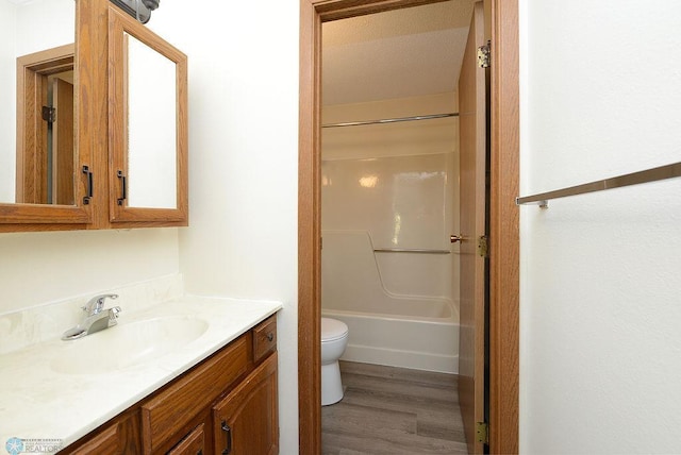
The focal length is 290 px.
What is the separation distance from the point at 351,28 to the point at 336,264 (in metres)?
1.98

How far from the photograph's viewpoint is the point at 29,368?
72 cm

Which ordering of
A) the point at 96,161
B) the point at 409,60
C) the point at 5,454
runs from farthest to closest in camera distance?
the point at 409,60, the point at 96,161, the point at 5,454

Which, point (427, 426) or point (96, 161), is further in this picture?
point (427, 426)

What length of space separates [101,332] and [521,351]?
1.45 meters

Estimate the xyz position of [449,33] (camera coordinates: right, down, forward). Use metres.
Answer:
(0.68, -1.21, 1.83)

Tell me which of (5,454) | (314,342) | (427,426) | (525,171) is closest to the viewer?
(5,454)

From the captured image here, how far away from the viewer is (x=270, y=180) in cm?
125

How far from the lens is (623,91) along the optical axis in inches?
22.2

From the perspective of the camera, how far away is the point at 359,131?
2.93 meters

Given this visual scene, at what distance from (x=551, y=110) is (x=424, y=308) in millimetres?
2219

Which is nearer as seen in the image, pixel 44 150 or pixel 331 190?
pixel 44 150

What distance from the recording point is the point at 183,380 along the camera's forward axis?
0.75m

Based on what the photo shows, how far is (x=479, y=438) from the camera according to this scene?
47.8 inches

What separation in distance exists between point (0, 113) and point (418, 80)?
247 cm

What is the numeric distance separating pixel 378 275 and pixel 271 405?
182cm

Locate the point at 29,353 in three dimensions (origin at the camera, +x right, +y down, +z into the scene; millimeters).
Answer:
(-863, 350, 811)

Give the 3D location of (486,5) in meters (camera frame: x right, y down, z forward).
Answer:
(0.60, -0.91, 1.20)

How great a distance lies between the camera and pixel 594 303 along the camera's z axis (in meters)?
0.66

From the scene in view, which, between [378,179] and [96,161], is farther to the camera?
[378,179]

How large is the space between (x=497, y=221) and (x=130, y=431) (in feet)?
3.93

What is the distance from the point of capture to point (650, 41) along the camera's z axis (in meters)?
0.50

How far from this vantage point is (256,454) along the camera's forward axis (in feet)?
3.45
